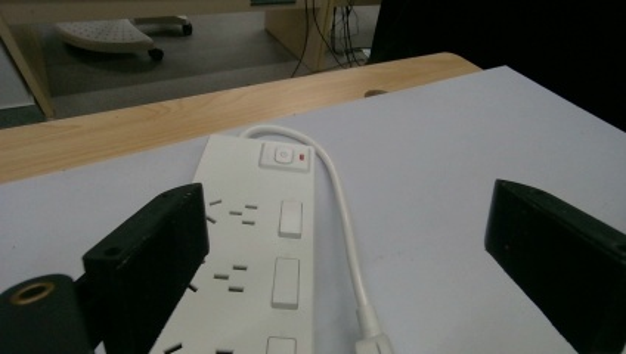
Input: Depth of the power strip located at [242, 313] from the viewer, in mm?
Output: 162 mm.
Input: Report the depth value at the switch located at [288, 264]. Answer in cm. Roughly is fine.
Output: 18 cm.
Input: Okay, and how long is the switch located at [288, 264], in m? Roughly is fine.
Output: 0.03 m.
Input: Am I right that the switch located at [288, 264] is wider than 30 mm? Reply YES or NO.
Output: NO.
